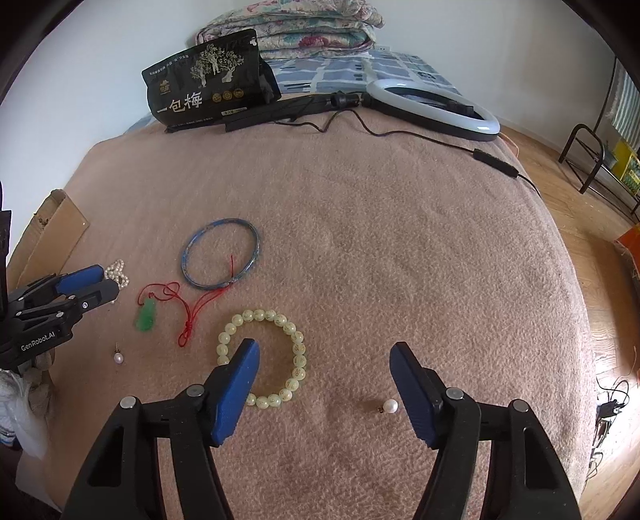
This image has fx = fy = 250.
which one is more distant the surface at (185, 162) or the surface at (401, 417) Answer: surface at (185, 162)
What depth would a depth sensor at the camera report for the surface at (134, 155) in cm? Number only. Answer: 31.9
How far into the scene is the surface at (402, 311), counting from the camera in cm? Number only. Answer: 15.4
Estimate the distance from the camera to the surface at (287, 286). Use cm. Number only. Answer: 16.9
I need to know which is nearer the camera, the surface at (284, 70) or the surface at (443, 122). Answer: surface at (443, 122)
